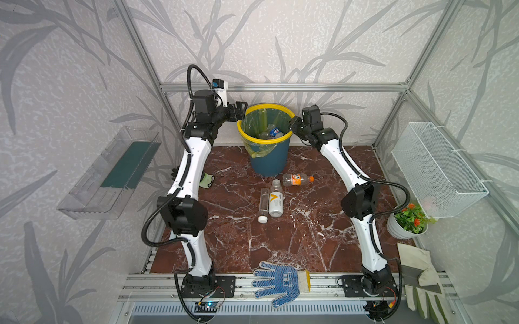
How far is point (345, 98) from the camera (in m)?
1.052
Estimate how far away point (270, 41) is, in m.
0.840
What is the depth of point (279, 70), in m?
0.937
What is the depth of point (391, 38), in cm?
83.4
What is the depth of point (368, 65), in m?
0.920
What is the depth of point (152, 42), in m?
0.830
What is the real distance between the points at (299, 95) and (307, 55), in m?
0.200
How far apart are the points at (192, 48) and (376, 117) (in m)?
1.011
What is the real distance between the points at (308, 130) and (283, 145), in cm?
16.4
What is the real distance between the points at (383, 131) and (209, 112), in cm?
101.8
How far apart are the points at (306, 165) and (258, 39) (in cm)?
66.9
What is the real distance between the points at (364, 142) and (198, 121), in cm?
106.4
